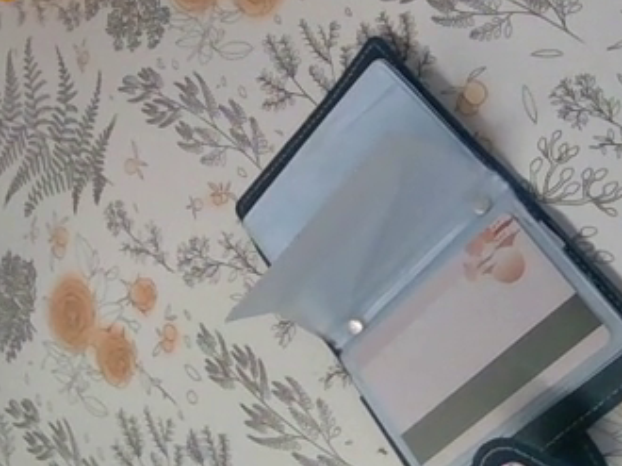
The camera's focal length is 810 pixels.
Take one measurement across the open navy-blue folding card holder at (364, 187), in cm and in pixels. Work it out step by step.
True span ≈ 10.0 cm
Opposite edges: (358, 393), (540, 204)
Span in pixels = √((540 - 358)² + (393 - 204)²) = 262 px
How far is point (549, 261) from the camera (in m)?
0.272
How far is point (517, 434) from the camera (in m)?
0.275
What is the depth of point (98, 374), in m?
0.423
